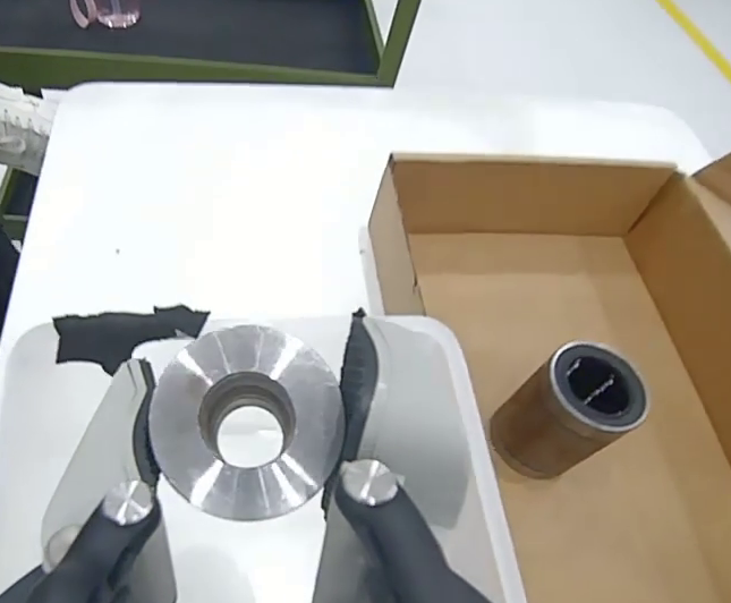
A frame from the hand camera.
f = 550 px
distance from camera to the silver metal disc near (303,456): 4.2 inches.
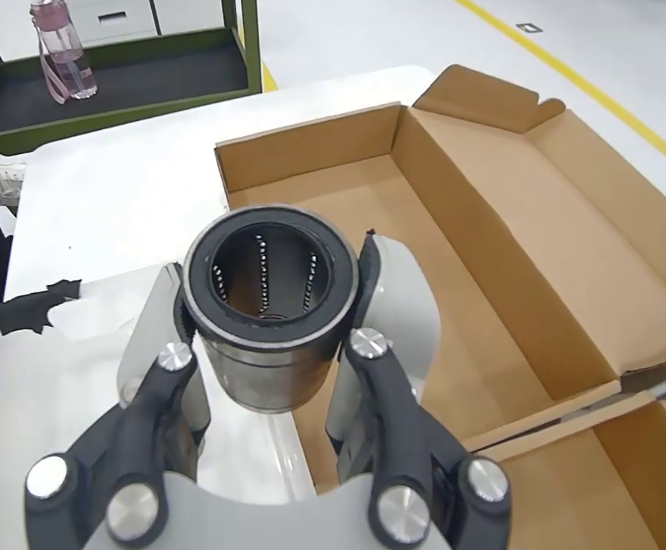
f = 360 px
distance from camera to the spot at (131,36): 55.6 inches.
